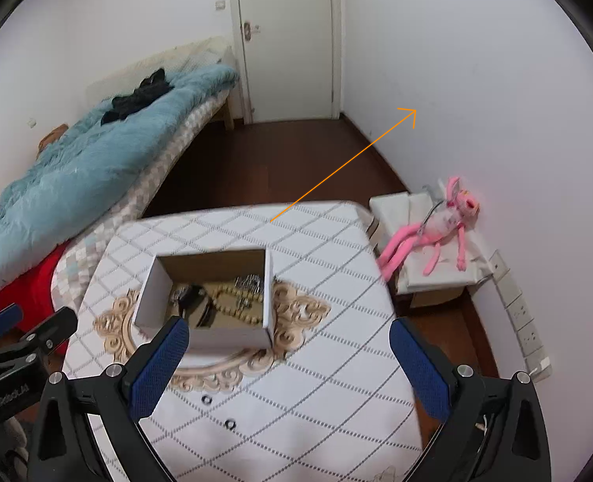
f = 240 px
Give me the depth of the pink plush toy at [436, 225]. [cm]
Approximately 71.9 cm.
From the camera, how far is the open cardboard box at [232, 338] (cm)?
Around 26.3 cm.
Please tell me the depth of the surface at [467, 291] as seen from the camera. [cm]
72.0 cm, roughly.
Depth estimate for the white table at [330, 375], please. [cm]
Depth: 26.6 cm.
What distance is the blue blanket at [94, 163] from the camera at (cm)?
The camera is 44.6 cm from the blue blanket at [94, 163].
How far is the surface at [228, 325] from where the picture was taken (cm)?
That's 31.5 cm.
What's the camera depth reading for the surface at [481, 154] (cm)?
Its depth is about 57.7 cm.
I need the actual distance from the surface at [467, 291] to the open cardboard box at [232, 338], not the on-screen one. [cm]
About 84.6 cm, straight-line.
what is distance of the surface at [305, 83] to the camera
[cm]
That's 187.7 cm.
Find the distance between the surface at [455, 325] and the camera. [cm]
Roughly 71.3 cm from the viewpoint.
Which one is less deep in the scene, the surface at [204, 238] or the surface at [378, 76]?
Looks like the surface at [204, 238].
